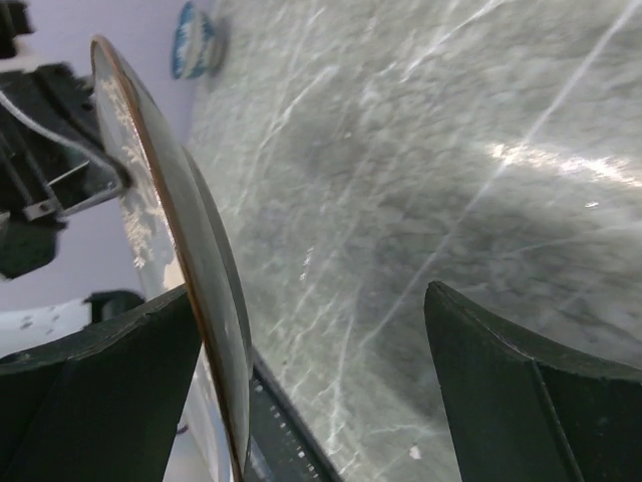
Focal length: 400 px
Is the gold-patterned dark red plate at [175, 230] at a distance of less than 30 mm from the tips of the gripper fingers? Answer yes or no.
No

